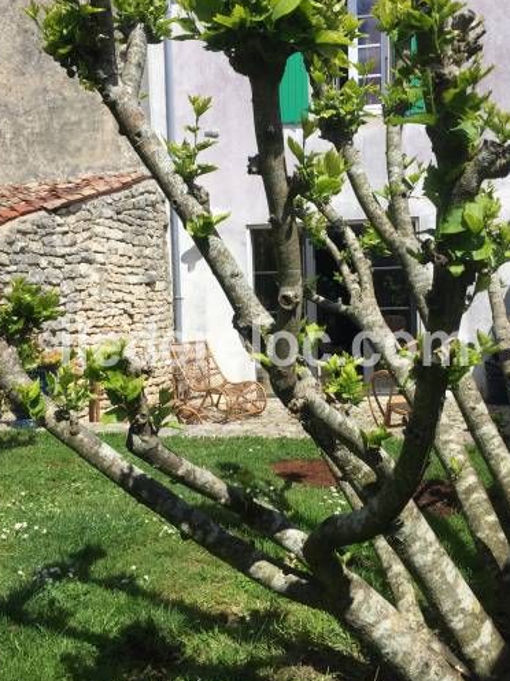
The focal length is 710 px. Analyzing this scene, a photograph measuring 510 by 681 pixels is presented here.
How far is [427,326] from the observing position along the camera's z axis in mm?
1592

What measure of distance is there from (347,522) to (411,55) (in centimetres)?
120

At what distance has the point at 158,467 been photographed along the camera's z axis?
7.79 ft

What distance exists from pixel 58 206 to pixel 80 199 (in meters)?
0.33

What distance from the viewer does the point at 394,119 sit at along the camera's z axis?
4.57 feet

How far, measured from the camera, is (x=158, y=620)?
366 cm

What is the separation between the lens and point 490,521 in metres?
3.14

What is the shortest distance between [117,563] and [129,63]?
9.93ft

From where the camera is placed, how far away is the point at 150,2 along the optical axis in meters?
2.85

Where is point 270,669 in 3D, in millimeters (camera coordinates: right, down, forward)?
(73, 1518, 3257)

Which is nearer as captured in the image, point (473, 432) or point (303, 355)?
point (303, 355)

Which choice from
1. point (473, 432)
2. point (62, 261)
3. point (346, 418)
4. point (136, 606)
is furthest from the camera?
point (62, 261)

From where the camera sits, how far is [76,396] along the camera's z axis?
2.47 meters

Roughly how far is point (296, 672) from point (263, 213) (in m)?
7.86

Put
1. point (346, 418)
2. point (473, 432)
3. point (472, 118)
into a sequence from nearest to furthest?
1. point (472, 118)
2. point (346, 418)
3. point (473, 432)

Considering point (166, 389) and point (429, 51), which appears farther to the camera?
point (166, 389)

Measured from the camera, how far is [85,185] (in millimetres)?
10477

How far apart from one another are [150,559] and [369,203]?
258 centimetres

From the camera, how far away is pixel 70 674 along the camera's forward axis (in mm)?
3226

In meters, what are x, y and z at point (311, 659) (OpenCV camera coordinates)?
(0.27, 1.51, 3.34)

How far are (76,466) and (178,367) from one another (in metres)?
3.46

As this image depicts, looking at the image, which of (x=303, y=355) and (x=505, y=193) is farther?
(x=505, y=193)

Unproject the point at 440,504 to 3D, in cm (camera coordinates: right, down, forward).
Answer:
(142, 126, 538)
